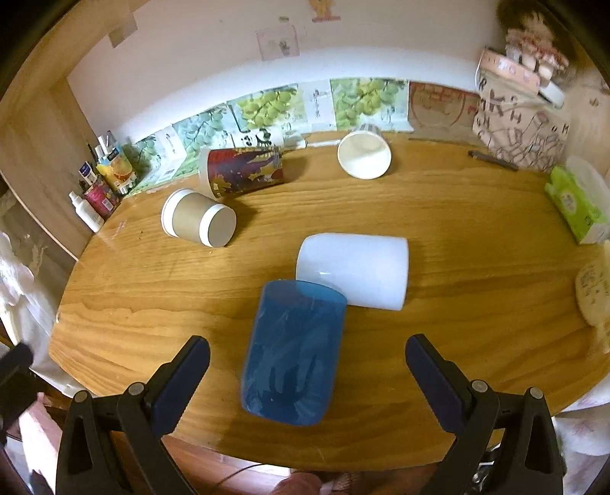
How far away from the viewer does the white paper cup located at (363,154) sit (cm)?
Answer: 27.8 centimetres.
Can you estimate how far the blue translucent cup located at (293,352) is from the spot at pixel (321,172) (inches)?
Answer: 10.4 inches.
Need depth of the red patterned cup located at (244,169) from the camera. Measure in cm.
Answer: 27.9 centimetres.
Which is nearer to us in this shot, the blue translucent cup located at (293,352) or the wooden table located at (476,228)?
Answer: The blue translucent cup.
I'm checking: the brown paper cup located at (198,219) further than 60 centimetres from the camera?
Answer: No.
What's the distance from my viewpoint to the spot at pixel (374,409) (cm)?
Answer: 16.0 centimetres.
